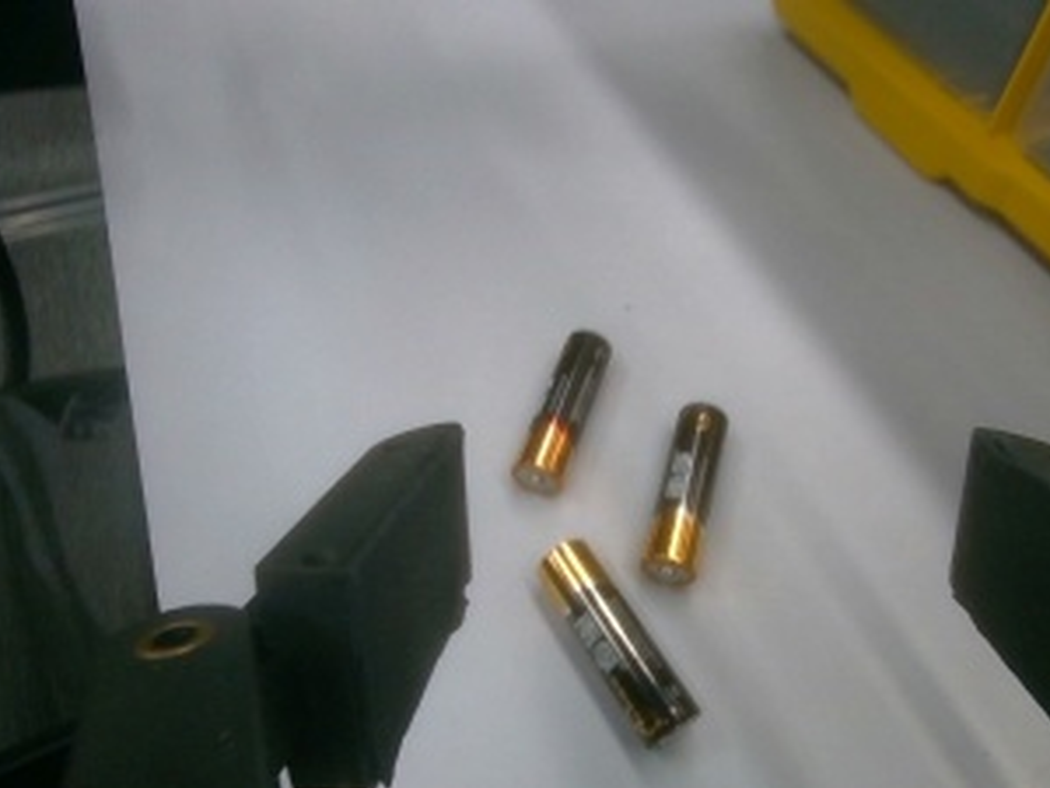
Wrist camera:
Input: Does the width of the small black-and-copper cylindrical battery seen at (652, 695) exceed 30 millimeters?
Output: no
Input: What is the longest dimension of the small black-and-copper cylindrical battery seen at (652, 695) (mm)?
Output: The real-world length of the small black-and-copper cylindrical battery seen at (652, 695) comes to approximately 49 millimeters.
